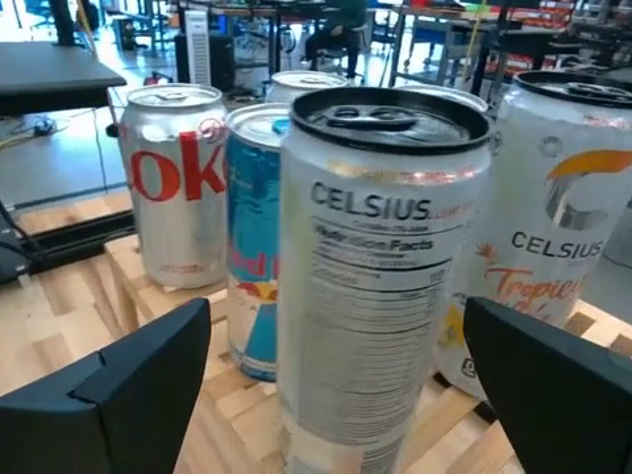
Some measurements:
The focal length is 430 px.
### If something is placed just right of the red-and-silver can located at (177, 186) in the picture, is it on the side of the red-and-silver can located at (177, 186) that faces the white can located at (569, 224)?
Yes.

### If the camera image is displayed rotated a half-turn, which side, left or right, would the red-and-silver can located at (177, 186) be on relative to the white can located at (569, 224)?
Right.

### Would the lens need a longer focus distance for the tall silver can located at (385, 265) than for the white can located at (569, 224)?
No.

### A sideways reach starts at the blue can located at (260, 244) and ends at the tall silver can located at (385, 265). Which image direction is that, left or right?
Right.

